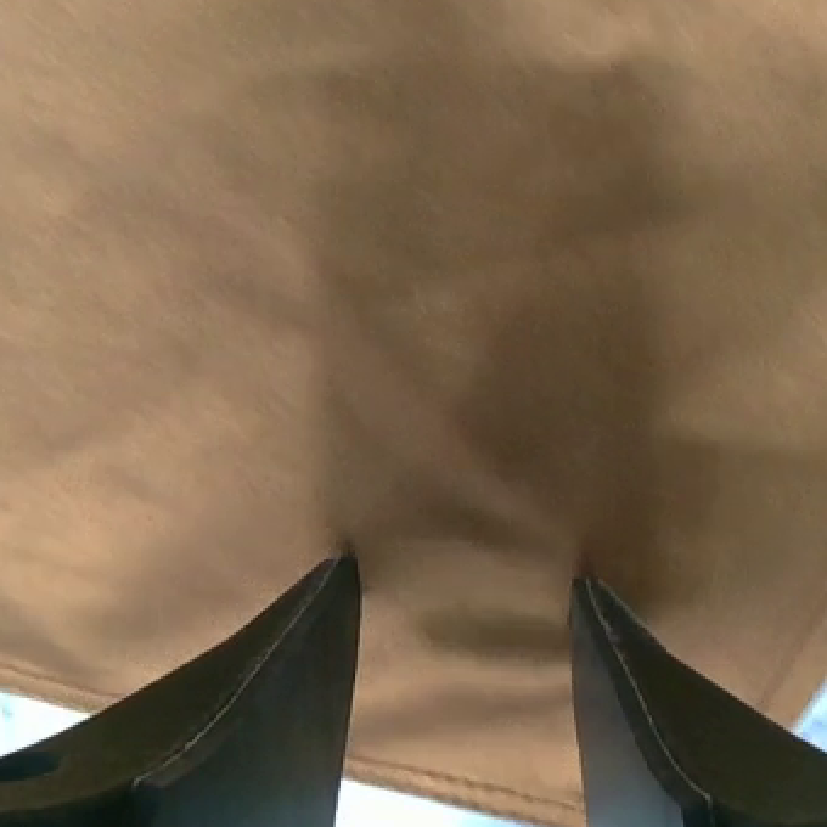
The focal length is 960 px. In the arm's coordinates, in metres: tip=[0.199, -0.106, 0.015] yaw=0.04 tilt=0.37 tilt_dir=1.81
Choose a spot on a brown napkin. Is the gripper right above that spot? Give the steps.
Brown napkin: pixel (186, 237)
Spot straight below the gripper: (460, 584)
Gap right in the picture ≈ -0.035 m
Gap up in the picture ≈ 0.056 m
Picture right, in the arm's axes = (cos(yaw), sin(yaw)) = (cos(0.04), sin(0.04)) = (0.999, 0.040)
Picture up, in the arm's axes = (-sin(yaw), cos(yaw)) = (-0.040, 0.999)
Move = gap right * picture right + gap up * picture up = -0.035 * (0.999, 0.040) + 0.056 * (-0.040, 0.999) = (-0.037, 0.055) m
Goal = tip + move = (0.199, -0.106) + (-0.037, 0.055) = (0.162, -0.051) m
Distance to move = sqrt((-0.037)^2 + 0.055^2) = 0.066 m
Lined up (within 0.02 m)? 0.066 >= 0.02, so no
